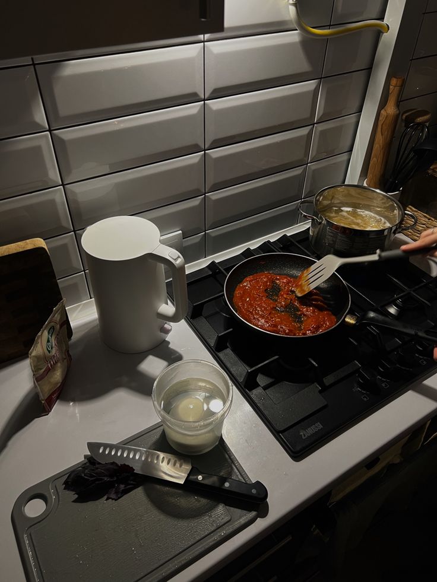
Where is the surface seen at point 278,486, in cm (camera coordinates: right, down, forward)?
(9, 31, 69)

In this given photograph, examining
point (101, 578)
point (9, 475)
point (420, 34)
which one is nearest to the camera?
point (101, 578)

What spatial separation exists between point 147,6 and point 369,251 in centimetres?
71

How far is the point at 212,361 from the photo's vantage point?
2.84ft

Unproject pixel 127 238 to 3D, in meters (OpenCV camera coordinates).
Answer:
(-0.16, -0.09, 0.77)

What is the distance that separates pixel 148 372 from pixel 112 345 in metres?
0.09

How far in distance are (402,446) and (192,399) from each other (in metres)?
0.58

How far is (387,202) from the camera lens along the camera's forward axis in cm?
109

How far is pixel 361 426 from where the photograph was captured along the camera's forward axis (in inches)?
30.3

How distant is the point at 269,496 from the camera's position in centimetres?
67

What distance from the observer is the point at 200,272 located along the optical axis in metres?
1.05

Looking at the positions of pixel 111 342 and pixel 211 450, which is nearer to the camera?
pixel 211 450

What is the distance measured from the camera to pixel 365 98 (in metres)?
1.11

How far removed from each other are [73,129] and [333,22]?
60cm

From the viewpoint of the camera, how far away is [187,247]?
107 centimetres

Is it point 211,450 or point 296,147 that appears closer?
point 211,450

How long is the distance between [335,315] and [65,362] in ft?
1.79

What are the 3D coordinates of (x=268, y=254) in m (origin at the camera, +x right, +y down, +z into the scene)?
(0.12, -0.09, 1.03)

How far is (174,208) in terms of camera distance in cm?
98

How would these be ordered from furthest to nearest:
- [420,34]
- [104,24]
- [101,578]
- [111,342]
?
[420,34]
[111,342]
[101,578]
[104,24]

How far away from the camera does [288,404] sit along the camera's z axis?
78 cm

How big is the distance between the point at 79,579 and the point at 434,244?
838mm

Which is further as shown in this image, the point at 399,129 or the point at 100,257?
the point at 399,129
